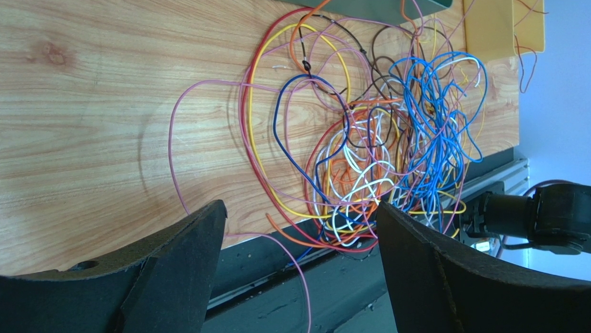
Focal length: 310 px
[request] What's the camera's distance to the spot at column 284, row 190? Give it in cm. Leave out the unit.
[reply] 23.1
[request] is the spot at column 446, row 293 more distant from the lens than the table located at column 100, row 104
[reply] no
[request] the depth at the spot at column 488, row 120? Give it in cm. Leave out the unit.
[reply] 51.5
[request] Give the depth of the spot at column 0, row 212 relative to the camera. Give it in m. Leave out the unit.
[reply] 0.132
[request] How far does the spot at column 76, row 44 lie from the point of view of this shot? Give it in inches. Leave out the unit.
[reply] 5.8
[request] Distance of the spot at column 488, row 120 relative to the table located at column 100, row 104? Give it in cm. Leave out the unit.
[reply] 55.9
